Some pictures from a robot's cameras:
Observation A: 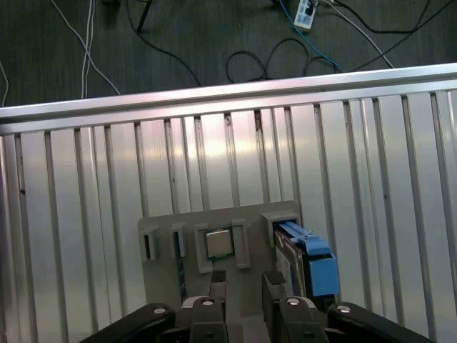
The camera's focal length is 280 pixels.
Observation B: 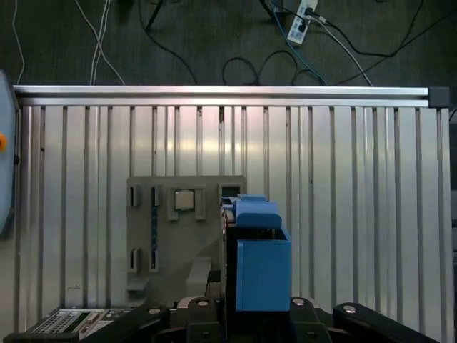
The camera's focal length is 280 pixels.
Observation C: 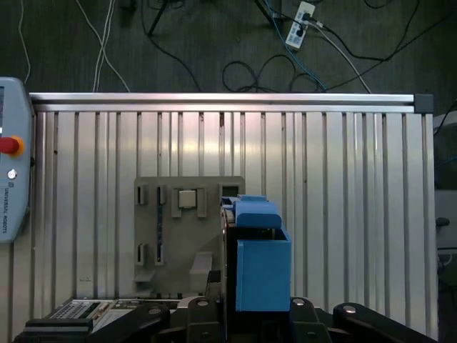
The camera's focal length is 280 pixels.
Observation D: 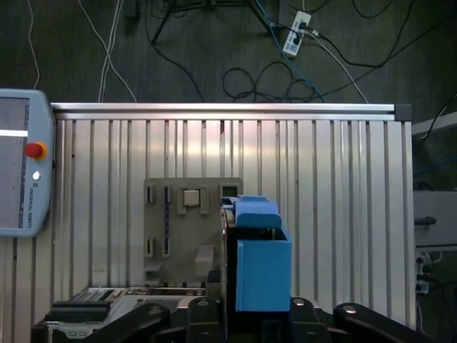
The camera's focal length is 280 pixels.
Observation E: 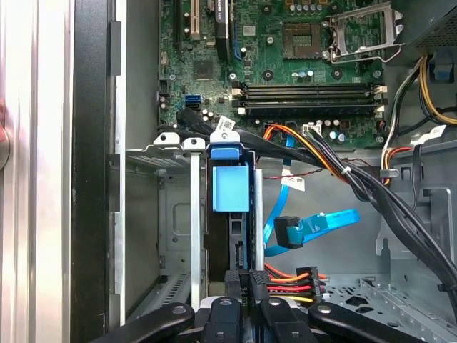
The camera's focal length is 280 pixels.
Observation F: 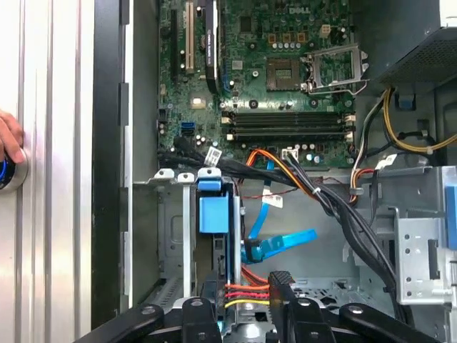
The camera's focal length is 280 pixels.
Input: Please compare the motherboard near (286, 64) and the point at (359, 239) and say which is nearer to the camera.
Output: The point at (359, 239)
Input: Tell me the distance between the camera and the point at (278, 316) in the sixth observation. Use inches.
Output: 4.7 inches
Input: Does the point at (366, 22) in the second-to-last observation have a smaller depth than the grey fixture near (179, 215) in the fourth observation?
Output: Yes
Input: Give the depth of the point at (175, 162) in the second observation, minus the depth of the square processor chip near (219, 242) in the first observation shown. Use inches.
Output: 6.0 inches
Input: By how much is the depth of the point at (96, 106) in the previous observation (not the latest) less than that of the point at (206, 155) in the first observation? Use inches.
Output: 8.7 inches
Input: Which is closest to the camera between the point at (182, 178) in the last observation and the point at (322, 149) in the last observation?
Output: The point at (182, 178) in the last observation
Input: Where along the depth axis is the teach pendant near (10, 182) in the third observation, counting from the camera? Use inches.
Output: 19.5 inches
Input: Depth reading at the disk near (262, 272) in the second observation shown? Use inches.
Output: 4.1 inches
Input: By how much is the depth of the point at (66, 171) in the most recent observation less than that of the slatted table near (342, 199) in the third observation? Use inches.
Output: 6.6 inches
